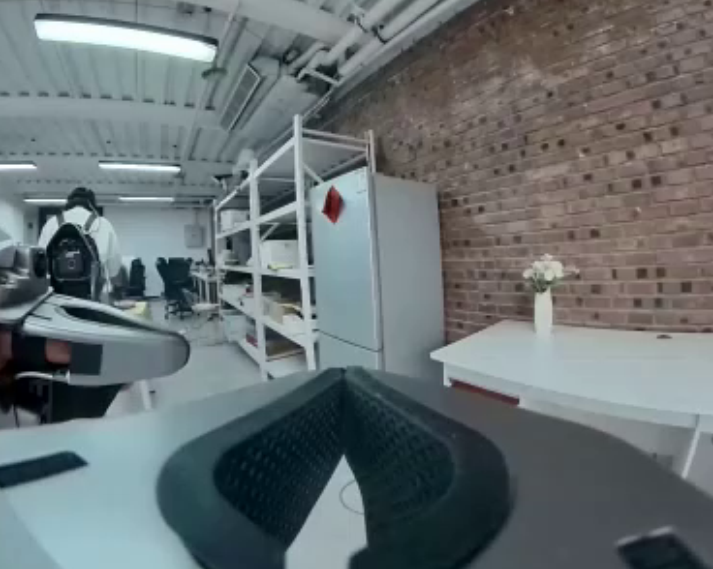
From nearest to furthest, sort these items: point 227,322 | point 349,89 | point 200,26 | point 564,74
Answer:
point 564,74 → point 200,26 → point 349,89 → point 227,322

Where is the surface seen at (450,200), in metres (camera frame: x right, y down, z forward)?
(0.560, -0.485, 1.645)

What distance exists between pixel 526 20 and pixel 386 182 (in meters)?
1.169

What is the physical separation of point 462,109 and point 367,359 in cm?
147.5

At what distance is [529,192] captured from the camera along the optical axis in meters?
1.265

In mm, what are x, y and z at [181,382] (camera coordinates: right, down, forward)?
(-1767, 1056, 2749)

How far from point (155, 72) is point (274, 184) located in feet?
5.705

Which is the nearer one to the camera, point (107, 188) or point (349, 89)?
point (349, 89)

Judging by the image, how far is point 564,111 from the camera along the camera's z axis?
3.397 ft

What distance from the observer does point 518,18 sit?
1.048 metres

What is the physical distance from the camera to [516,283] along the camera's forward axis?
140.1 centimetres

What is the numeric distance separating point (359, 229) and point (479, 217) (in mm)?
681

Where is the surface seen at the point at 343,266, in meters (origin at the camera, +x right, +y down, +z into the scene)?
(-0.064, -0.093, 1.497)

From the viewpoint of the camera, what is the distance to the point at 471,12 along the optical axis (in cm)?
123.4

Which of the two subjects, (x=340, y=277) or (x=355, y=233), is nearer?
(x=355, y=233)

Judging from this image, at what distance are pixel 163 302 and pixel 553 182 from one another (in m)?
6.401

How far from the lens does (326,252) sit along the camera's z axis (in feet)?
5.276

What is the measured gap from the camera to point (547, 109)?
1.094m

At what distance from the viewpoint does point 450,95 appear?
59.07 inches

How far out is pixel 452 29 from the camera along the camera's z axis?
1367 millimetres

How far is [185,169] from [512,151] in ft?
17.229

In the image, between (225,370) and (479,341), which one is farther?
(225,370)

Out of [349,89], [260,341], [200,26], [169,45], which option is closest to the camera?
[169,45]
